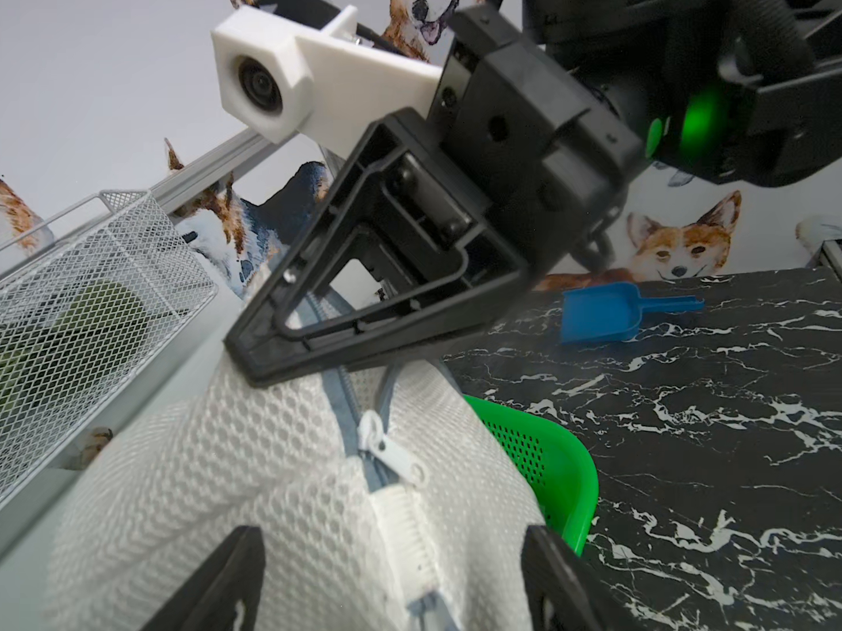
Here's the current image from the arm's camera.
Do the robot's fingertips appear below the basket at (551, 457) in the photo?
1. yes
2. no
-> 1
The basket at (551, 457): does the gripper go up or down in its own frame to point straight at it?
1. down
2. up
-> 1
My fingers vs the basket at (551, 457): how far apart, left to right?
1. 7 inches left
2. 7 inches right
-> 2
